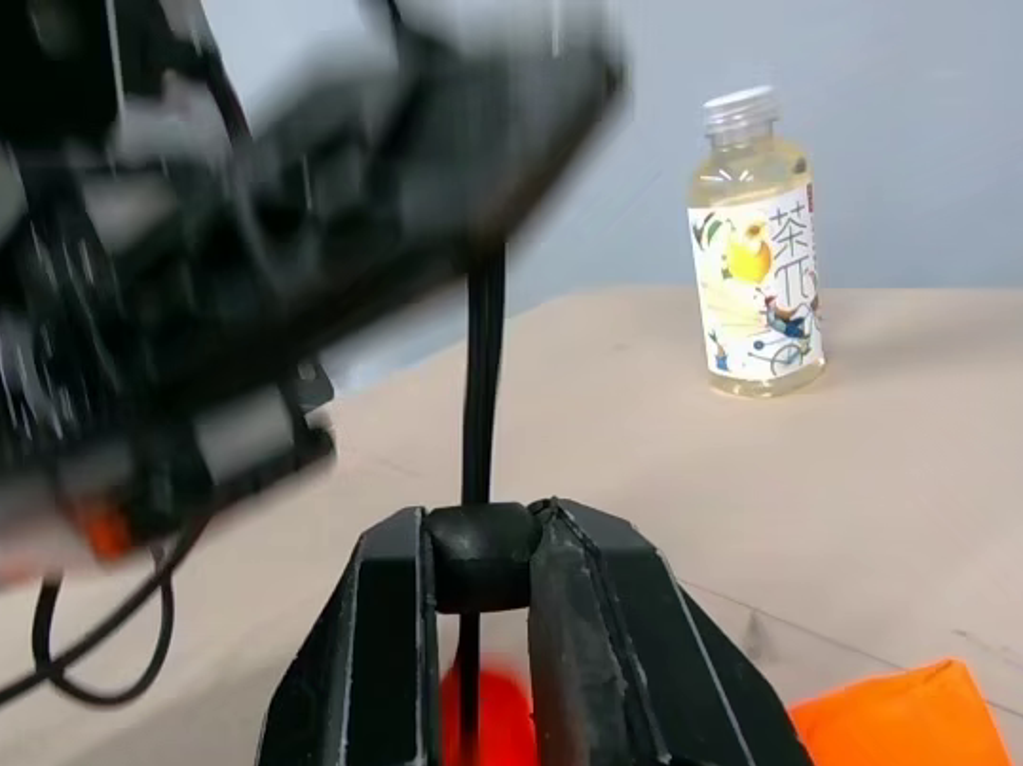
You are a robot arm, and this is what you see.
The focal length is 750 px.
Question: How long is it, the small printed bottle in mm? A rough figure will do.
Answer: Looks like 171 millimeters.

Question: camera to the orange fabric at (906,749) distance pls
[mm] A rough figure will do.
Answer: Around 183 millimeters.

